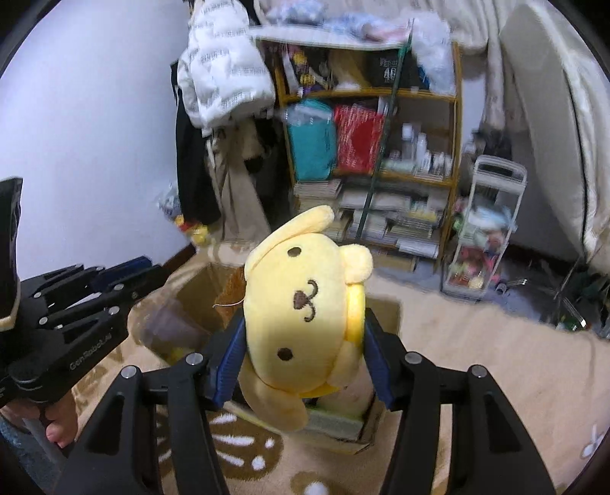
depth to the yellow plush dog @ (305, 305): 98 mm
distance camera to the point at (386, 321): 233 mm
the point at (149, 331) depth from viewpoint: 207 mm
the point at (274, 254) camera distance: 112 mm
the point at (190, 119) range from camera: 772 mm
